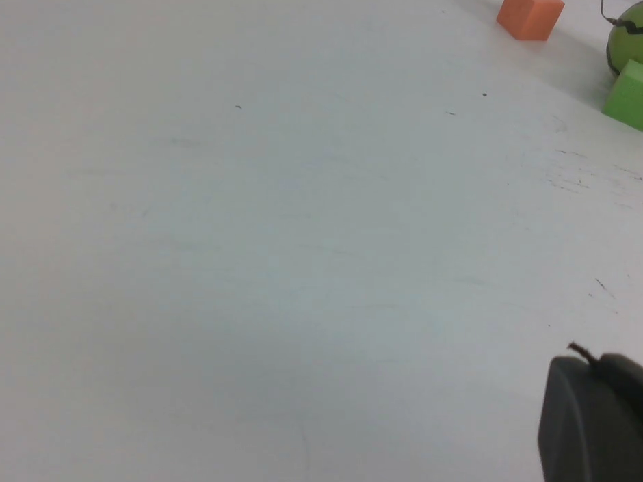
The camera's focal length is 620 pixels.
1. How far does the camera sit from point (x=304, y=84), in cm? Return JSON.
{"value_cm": 39.8}
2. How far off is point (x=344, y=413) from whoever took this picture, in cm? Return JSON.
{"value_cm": 23.2}
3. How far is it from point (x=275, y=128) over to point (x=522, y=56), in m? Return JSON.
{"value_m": 0.265}
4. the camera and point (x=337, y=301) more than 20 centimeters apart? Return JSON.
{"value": true}
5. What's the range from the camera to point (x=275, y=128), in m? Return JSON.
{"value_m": 0.355}
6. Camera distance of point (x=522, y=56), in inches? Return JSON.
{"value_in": 20.2}
